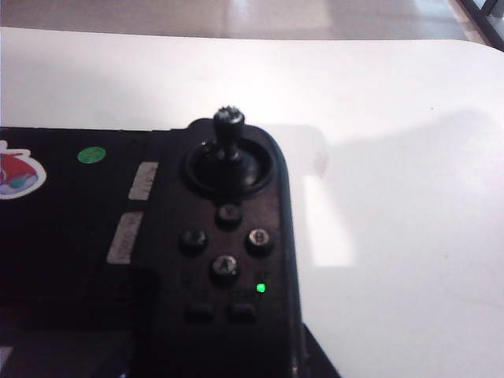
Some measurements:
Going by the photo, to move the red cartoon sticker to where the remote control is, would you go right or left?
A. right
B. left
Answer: A.
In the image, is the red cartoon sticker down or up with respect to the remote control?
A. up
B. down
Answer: A.
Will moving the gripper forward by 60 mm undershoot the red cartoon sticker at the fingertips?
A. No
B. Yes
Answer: A.
